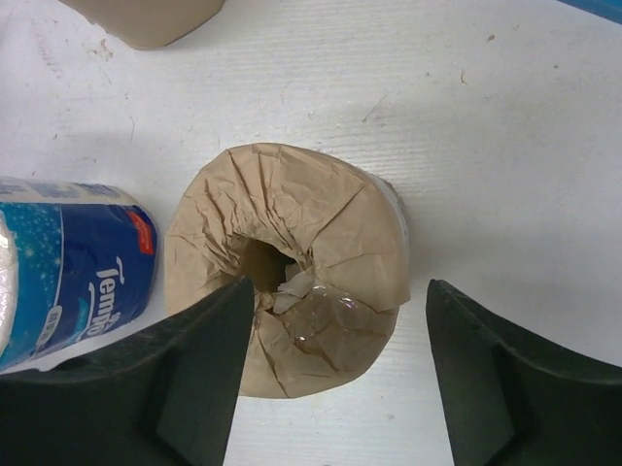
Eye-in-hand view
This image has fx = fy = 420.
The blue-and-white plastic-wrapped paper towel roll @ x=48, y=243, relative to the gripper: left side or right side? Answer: left
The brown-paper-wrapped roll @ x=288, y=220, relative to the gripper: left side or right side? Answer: left
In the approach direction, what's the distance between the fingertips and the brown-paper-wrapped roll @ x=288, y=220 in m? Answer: around 0.02 meters
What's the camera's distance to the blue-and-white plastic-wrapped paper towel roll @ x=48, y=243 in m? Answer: around 0.21 meters
